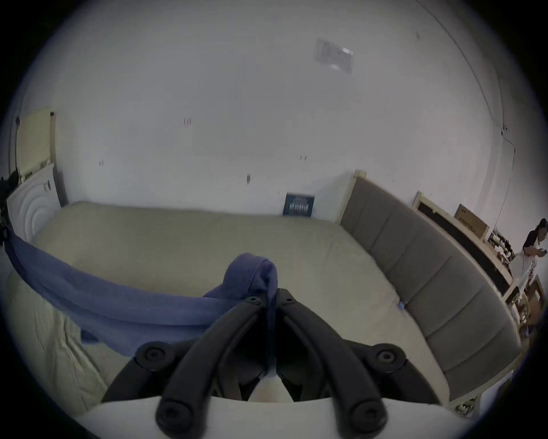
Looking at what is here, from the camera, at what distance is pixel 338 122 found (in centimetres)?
72.8

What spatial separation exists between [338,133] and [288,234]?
0.607 meters

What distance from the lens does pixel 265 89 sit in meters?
0.602

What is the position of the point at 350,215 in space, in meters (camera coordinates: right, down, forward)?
(0.427, -0.024, 0.843)

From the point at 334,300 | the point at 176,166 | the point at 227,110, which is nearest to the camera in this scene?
the point at 334,300

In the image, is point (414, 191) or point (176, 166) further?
point (414, 191)

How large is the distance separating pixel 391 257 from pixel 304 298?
39.8cm

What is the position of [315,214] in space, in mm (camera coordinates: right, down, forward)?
(264, -32, 1021)

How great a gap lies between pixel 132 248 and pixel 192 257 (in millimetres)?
248

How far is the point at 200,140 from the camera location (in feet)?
2.247

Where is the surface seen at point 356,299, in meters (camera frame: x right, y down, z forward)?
(0.259, 0.251, 0.431)

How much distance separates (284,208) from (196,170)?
1.771 feet

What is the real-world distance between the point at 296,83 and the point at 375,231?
2.601 ft

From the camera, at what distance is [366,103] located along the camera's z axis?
2.205 ft

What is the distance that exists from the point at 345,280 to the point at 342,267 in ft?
0.200

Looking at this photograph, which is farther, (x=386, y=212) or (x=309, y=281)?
(x=386, y=212)

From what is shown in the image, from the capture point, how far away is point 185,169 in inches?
29.29

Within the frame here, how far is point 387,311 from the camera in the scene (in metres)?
0.380

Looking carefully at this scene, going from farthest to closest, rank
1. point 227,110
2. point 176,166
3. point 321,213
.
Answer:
point 321,213 → point 176,166 → point 227,110

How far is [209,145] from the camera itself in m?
0.706

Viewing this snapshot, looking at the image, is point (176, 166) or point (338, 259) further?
point (176, 166)

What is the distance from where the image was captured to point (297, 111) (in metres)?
0.679

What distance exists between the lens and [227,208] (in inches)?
35.56
